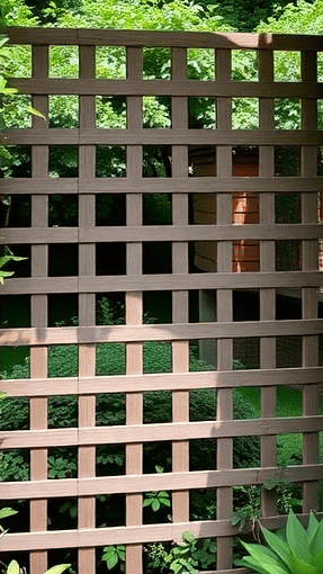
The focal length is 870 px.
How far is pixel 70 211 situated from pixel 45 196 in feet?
21.3

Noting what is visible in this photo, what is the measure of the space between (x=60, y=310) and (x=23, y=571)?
22.4 feet

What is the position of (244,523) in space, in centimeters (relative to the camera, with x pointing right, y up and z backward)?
(29, -82, -314)

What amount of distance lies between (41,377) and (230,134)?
3.51 feet

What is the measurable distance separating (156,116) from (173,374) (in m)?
3.71

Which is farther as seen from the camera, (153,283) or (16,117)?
(16,117)

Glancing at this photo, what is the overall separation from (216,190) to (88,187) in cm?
46

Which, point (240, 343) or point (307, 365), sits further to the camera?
point (240, 343)

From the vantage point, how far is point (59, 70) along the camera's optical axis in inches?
241

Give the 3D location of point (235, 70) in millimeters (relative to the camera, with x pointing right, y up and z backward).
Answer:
(583, 1696, -6643)

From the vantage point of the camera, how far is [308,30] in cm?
709

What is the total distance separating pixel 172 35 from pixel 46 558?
1829 millimetres

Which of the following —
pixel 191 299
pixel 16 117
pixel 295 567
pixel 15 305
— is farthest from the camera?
pixel 15 305

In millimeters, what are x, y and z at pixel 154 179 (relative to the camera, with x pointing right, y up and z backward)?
(-24, 376, -3006)

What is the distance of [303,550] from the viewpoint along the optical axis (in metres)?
2.83

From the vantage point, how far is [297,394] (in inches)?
274

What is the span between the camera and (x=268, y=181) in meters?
3.11

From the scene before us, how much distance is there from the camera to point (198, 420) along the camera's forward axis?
374cm

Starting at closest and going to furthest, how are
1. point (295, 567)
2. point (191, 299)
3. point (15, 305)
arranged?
point (295, 567)
point (191, 299)
point (15, 305)

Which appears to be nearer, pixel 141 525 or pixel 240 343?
pixel 141 525

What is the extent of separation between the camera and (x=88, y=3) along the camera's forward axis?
8.26m

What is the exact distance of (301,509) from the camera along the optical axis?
3411 mm

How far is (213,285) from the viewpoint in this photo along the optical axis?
3.09m
